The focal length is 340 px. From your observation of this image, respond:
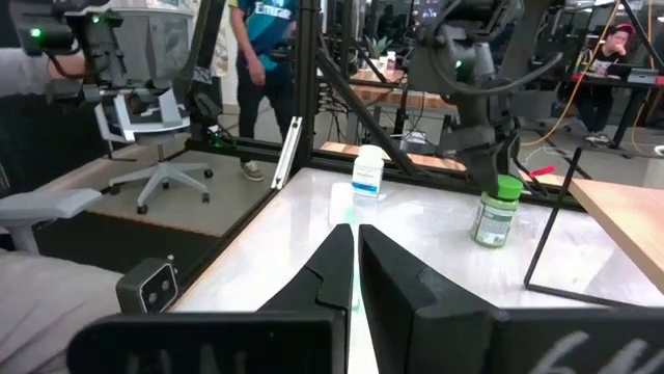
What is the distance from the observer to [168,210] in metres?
2.30

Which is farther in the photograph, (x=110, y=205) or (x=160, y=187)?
(x=160, y=187)

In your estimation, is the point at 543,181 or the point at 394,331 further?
the point at 543,181

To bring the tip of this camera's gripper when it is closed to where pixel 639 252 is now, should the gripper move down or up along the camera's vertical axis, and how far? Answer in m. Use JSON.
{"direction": "down", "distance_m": 0.029}

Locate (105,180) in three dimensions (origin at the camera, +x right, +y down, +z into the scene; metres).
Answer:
(-1.781, -0.042, 2.624)

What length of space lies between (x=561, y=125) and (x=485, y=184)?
454.2 cm

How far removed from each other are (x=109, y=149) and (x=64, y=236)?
54.43 inches

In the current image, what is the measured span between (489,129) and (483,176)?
73 mm

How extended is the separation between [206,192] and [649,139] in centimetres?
484.4

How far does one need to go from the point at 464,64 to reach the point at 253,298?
0.36 meters

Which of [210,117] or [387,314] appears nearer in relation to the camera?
[387,314]

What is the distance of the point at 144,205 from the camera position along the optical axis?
7.463 ft

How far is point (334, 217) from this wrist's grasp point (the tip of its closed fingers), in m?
0.41

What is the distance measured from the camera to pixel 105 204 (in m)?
2.32

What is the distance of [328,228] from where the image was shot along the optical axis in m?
0.50

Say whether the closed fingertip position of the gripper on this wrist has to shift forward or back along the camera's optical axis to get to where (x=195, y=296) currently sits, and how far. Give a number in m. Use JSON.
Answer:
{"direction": "forward", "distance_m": 0.253}

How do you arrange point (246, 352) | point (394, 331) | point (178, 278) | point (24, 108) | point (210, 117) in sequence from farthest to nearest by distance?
point (24, 108) → point (210, 117) → point (178, 278) → point (394, 331) → point (246, 352)

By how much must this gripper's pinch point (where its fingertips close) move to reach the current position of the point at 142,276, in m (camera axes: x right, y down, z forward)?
(-0.187, 0.066, 0.202)

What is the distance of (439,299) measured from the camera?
0.06 metres

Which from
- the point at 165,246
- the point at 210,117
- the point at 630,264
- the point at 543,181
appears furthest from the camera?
the point at 165,246

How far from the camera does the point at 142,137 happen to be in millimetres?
2080

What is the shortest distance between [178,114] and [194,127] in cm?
150.3

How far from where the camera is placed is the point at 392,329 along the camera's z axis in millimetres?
74

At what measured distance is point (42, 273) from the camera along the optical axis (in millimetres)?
571

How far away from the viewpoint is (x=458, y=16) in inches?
15.67

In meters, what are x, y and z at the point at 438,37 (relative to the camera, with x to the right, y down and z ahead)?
(0.118, -0.165, 0.375)

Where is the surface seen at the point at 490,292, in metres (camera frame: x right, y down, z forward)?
(0.188, 0.127, 0.400)
